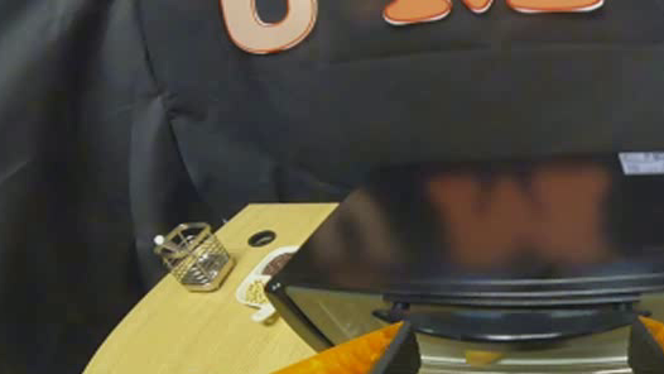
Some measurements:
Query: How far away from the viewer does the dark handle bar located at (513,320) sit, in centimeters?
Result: Looking through the camera, the dark handle bar located at (513,320) is about 20.1 centimeters away.
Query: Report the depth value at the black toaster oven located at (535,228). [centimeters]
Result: The black toaster oven located at (535,228) has a depth from the camera of 25.9 centimeters.
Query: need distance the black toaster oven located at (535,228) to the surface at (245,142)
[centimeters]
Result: Measured in 3D, the distance from the black toaster oven located at (535,228) to the surface at (245,142) is 97.1 centimeters.
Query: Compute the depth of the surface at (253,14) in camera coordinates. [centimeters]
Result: Relative to the camera, the surface at (253,14) sits at a depth of 92.0 centimeters.
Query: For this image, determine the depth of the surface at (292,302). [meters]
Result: The distance between the lens and the surface at (292,302) is 0.294 meters.
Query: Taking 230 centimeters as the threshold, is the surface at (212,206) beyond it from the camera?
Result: No.
